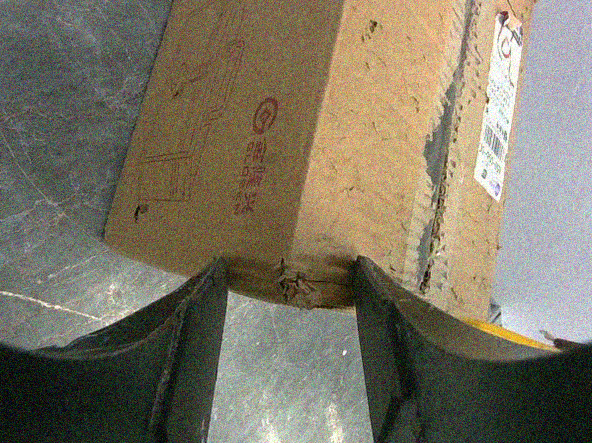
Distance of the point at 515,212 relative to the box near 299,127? around 29.6 inches
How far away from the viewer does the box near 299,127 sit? around 5.3 inches
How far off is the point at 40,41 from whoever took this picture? around 8.9 inches
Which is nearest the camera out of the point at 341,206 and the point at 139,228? the point at 341,206
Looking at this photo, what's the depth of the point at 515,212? around 29.6 inches
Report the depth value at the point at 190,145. around 7.5 inches
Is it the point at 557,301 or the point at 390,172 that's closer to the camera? the point at 390,172
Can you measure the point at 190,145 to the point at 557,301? around 31.9 inches
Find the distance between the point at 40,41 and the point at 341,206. around 8.5 inches
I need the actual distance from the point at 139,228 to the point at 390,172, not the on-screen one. around 5.5 inches
